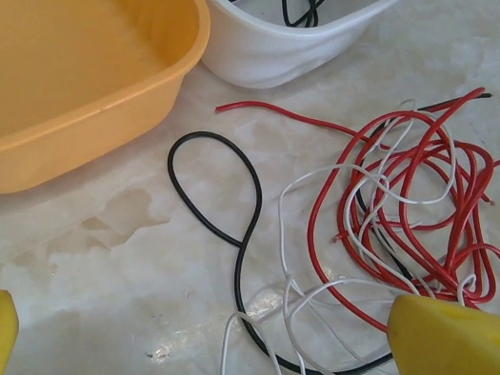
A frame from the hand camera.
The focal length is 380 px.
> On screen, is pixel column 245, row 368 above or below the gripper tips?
Below.
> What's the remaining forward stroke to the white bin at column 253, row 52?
15.4 cm.
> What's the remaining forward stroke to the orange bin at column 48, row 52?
17.7 cm.
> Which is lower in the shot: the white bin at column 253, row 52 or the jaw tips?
The jaw tips.
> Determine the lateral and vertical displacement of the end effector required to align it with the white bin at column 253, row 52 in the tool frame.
Right 2.9 cm; up 4.1 cm.
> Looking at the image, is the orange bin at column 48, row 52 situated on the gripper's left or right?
Left.
